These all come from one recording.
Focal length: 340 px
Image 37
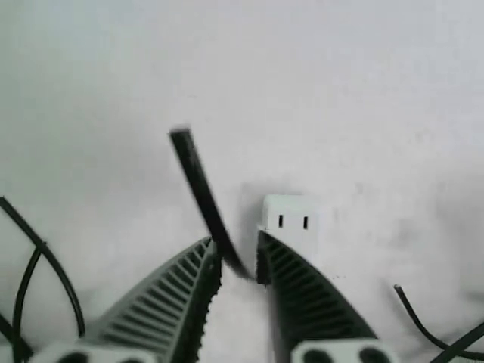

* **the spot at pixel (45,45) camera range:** 18.8 cm
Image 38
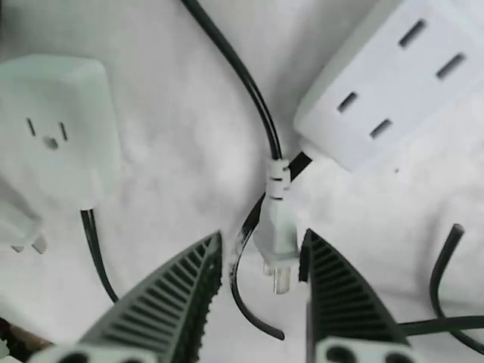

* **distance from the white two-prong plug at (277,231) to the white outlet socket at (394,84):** 6.5 cm
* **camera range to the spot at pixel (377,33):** 9.2 cm
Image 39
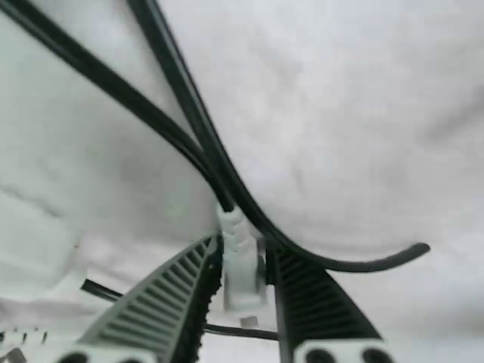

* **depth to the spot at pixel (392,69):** 9.0 cm
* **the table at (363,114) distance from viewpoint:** 9.8 cm
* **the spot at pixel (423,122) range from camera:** 10.0 cm
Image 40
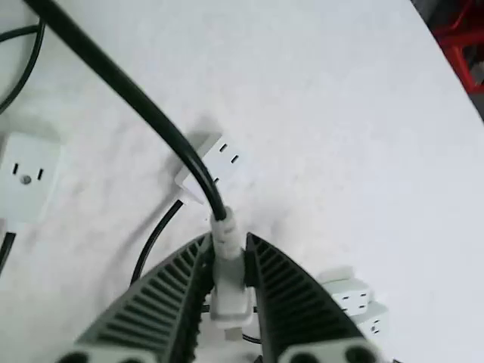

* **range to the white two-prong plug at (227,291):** 11.6 cm
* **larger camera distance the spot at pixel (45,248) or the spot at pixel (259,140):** the spot at pixel (259,140)
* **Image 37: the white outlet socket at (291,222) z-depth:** 18.0 cm
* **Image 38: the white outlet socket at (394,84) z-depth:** 9.8 cm
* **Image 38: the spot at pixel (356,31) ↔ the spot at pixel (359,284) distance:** 7.8 cm
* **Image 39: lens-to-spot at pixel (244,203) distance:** 10.8 cm
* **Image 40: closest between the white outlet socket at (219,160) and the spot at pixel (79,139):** the spot at pixel (79,139)
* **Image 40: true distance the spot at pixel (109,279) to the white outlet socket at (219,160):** 11.7 cm
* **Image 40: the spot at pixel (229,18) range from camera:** 27.0 cm
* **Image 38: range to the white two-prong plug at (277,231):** 13.2 cm
